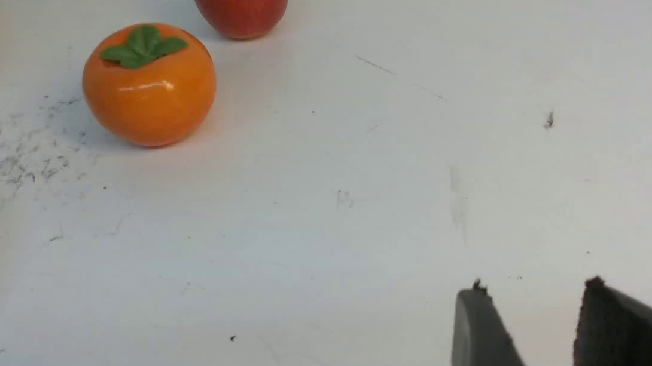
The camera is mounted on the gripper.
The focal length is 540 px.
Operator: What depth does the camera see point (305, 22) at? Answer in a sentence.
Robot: The distance between the lens and point (305, 22) is 19.5 in.
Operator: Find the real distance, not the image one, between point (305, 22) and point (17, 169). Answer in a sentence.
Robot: The distance from point (305, 22) to point (17, 169) is 10.5 in.
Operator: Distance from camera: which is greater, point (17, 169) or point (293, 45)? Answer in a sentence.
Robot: For point (17, 169) versus point (293, 45), the deeper object is point (293, 45).
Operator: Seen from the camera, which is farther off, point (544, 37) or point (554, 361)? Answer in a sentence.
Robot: Looking at point (544, 37) and point (554, 361), the one further back is point (544, 37).
